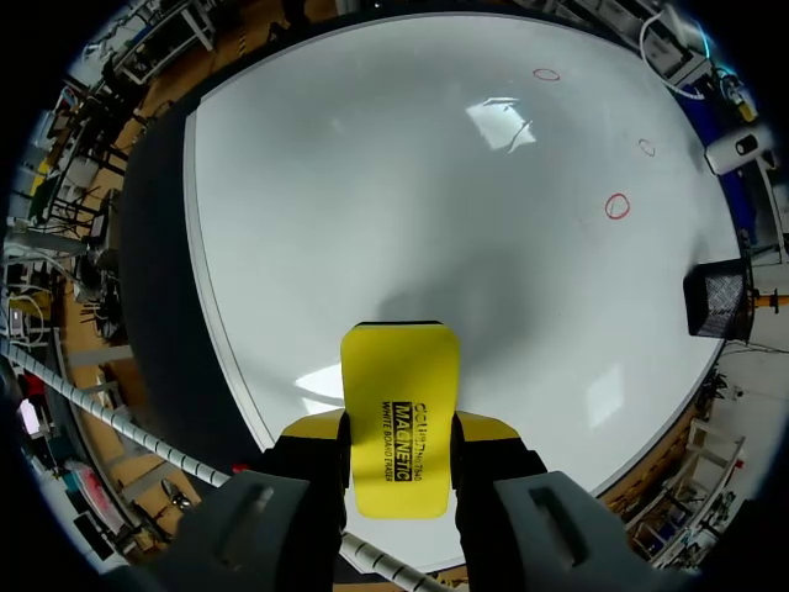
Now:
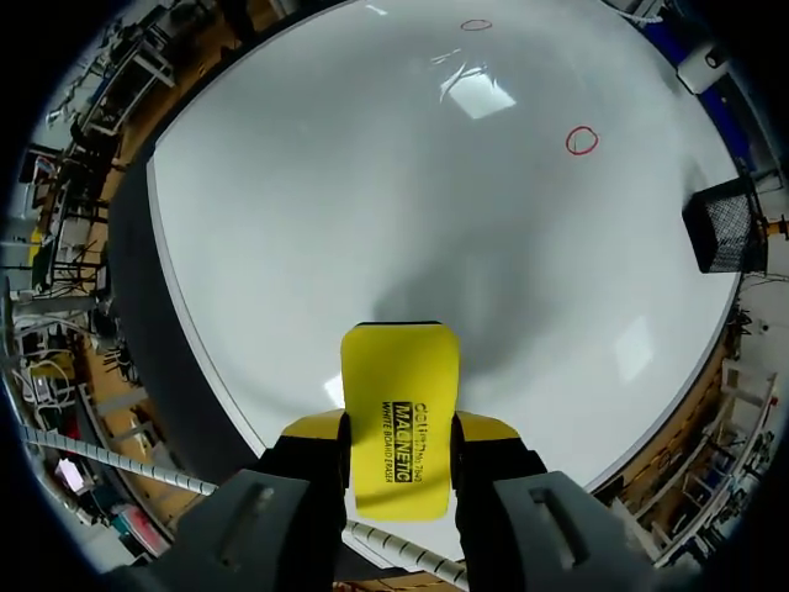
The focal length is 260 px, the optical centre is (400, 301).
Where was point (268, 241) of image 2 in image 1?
[324, 231]
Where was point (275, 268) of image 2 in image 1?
[328, 260]
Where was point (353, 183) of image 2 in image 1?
[423, 198]
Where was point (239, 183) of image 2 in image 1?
[300, 163]
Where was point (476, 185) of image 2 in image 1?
[529, 229]
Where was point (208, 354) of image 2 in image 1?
[227, 333]
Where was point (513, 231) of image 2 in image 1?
[551, 275]
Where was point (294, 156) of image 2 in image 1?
[365, 153]
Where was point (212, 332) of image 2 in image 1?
[237, 310]
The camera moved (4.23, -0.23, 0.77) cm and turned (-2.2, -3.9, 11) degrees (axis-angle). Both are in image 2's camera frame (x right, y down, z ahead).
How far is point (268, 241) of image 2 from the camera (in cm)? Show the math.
Match in image 1: (324, 231)
Lens distortion: too large to triangulate
Depth ~ 15.8 cm
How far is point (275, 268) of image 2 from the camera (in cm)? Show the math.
Match in image 1: (328, 260)
Lens distortion: too large to triangulate
Depth ~ 15.8 cm
